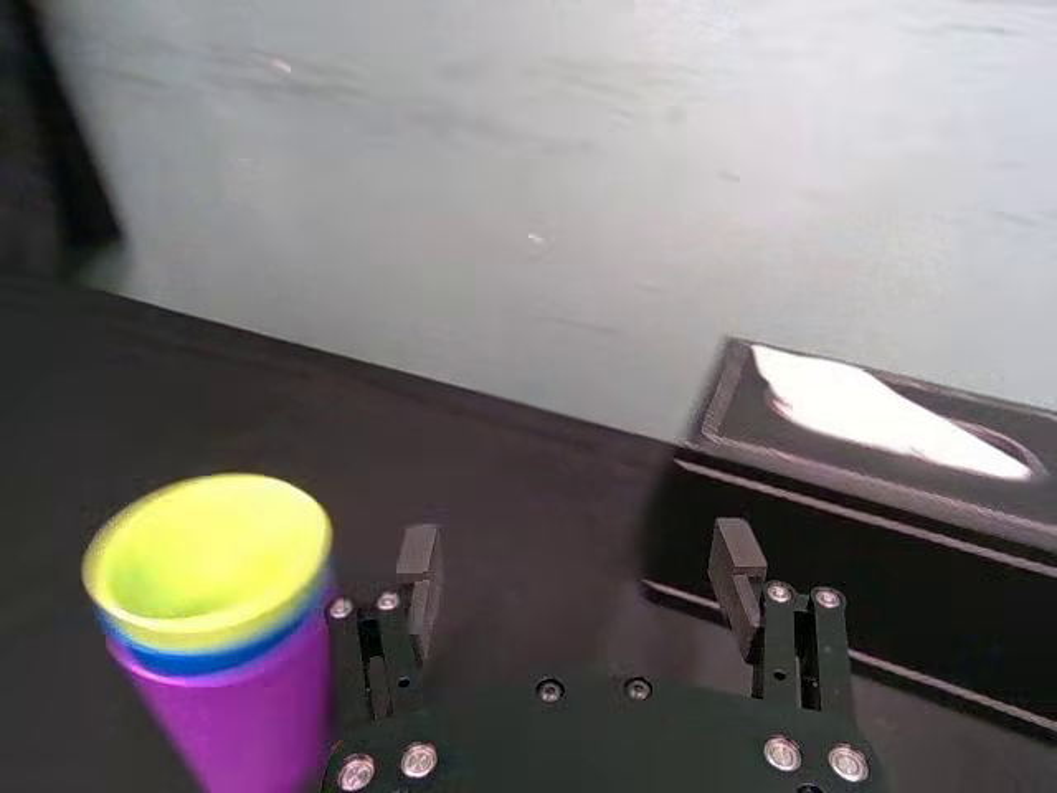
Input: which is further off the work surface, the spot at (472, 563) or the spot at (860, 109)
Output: The spot at (860, 109).
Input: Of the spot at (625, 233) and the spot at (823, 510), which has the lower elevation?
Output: The spot at (625, 233).
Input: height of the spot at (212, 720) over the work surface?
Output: 66mm.
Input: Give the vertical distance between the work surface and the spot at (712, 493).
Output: 76mm.
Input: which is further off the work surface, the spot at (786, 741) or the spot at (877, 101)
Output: The spot at (877, 101).
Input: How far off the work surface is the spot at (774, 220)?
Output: 100mm.
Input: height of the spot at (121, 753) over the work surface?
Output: 0mm.
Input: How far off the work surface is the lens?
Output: 246mm.
